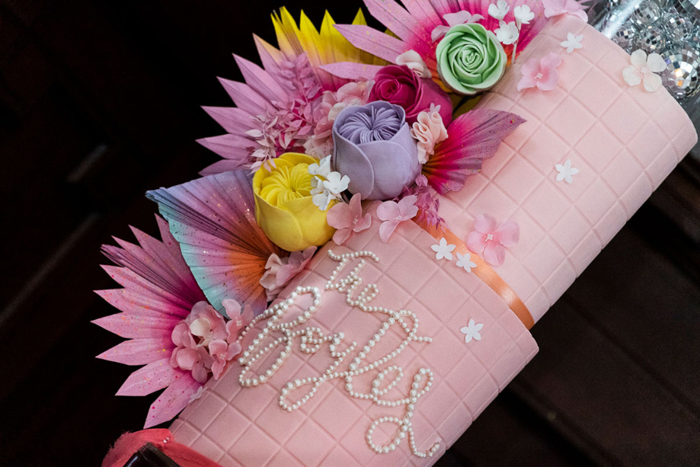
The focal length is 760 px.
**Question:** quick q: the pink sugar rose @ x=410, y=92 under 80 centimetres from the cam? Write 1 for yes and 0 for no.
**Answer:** 1

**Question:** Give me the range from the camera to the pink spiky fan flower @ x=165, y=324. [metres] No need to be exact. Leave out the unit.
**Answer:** 0.59

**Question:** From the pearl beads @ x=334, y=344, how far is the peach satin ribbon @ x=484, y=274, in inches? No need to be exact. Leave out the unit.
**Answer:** 5

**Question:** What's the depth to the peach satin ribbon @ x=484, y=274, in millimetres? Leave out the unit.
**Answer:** 549

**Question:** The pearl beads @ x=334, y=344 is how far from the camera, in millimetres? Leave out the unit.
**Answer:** 538

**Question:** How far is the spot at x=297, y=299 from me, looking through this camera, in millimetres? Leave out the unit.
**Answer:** 561

